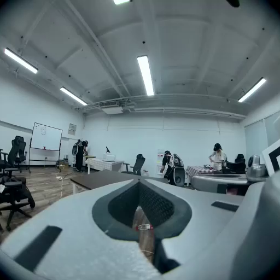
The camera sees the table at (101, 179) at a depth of 1.03 m.
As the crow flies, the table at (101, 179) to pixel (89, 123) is 4.06 m.
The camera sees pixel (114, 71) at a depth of 2.03 m.
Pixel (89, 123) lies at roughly 4.09 m from the camera.
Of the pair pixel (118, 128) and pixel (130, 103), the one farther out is pixel (118, 128).
